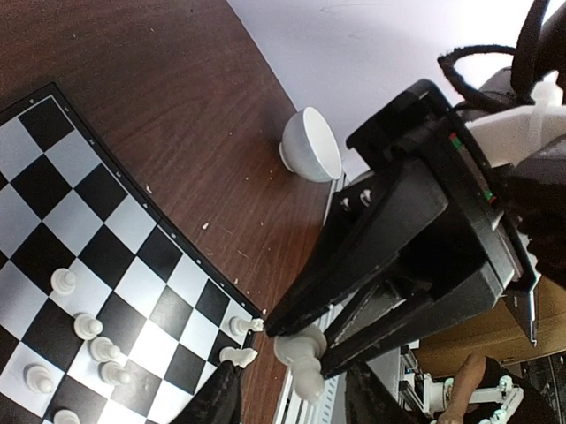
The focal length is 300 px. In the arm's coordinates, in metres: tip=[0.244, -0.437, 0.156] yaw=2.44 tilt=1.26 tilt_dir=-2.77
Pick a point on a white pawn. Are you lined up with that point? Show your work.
White pawn: at (87, 326)
Where the gripper would land, going straight down: (294, 375)
Error right in the image ≈ -0.032 m
Error up in the image ≈ 0.016 m
Image right, in the arm's axes = (cos(yaw), sin(yaw)) = (cos(2.44), sin(2.44)) = (-0.764, 0.645)
Image up, in the arm's axes = (-sin(yaw), cos(yaw)) = (-0.645, -0.764)
Move = error right × image right + error up × image up = -0.032 × (-0.764, 0.645) + 0.016 × (-0.645, -0.764) = (0.014, -0.033) m
New position = tip + move = (0.244, -0.437) + (0.014, -0.033) = (0.258, -0.470) m
Distance to move = √(0.014² + (-0.033)²) = 0.036 m
Lined up (within 0.02 m)? 0.036 ≥ 0.02, so no
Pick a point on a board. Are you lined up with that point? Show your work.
Board: at (75, 214)
Where the gripper would land, going straight down: (294, 375)
Error right in the image ≈ -0.061 m
Error up in the image ≈ 0.081 m
Image right, in the arm's axes = (cos(yaw), sin(yaw)) = (cos(2.44), sin(2.44)) = (-0.764, 0.645)
Image up, in the arm's axes = (-sin(yaw), cos(yaw)) = (-0.645, -0.764)
Move = error right × image right + error up × image up = -0.061 × (-0.764, 0.645) + 0.081 × (-0.645, -0.764) = (-0.006, -0.101) m
New position = tip + move = (0.244, -0.437) + (-0.006, -0.101) = (0.238, -0.538) m
Distance to move = √((-0.006)² + (-0.101)²) = 0.101 m
Lined up (within 0.02 m)? 0.101 ≥ 0.02, so no
